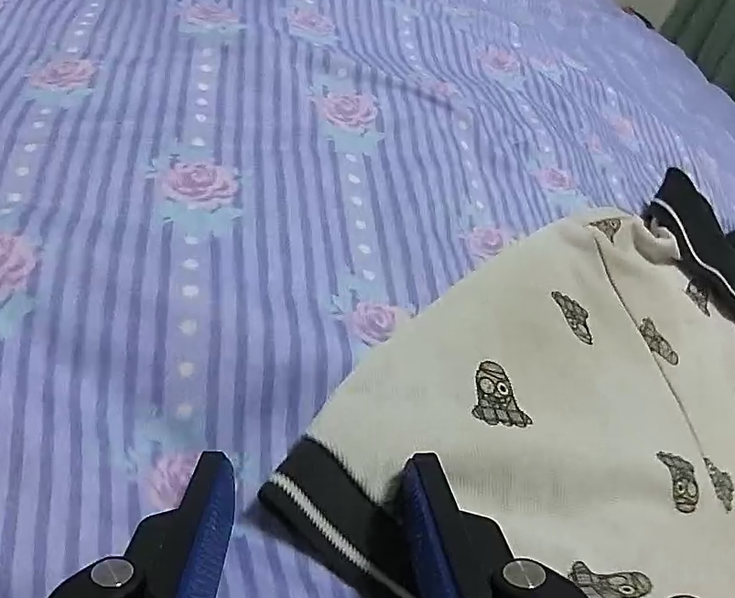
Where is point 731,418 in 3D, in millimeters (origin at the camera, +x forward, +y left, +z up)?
(183, -144, -44)

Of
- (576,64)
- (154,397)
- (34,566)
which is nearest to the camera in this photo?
(34,566)

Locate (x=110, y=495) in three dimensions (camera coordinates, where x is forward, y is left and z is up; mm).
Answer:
(97, 50, -38)

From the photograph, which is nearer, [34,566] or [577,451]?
[34,566]

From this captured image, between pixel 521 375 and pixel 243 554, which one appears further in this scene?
pixel 521 375

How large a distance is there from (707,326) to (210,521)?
0.22 m

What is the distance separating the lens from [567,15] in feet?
1.64

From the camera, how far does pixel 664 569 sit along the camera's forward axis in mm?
122

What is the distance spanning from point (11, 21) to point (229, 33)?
9.2cm

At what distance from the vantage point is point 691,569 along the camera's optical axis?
12.5 cm

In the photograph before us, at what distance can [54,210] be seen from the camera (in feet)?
0.43

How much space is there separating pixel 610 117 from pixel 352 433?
0.29m

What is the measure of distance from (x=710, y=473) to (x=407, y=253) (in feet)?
0.41

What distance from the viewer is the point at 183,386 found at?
11.7cm

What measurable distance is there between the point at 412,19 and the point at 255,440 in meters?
0.26

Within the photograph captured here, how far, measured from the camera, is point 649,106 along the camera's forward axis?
407 millimetres

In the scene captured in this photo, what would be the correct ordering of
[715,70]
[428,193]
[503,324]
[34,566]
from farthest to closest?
[715,70] > [428,193] > [503,324] > [34,566]

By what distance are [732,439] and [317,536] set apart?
164mm

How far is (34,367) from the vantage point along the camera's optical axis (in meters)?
0.10

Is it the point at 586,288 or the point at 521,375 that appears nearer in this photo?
the point at 521,375

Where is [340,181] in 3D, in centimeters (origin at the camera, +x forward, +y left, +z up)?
(17.8, 0.8, 3.8)

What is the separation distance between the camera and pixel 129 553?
75 mm

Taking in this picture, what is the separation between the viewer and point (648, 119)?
348 millimetres
